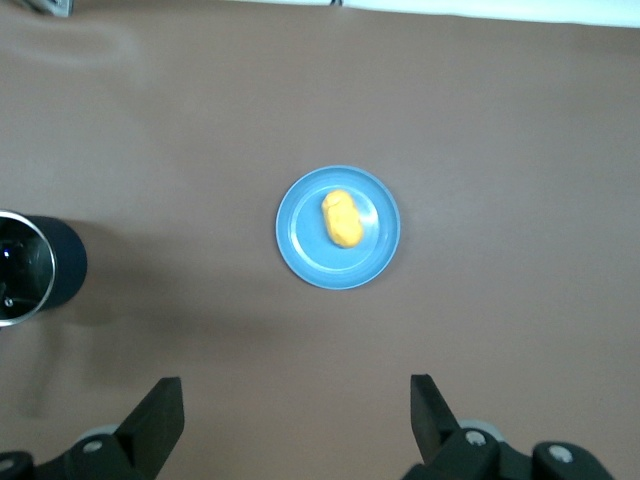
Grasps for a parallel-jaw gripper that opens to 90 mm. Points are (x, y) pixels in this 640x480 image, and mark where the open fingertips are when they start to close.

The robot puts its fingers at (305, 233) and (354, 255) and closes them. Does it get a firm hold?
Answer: No

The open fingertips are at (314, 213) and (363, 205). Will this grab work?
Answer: Yes

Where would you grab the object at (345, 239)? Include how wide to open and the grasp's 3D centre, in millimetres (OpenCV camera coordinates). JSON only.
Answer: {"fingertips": [[320, 227], [363, 212]], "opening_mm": 72, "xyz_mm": [31, -35, 617]}

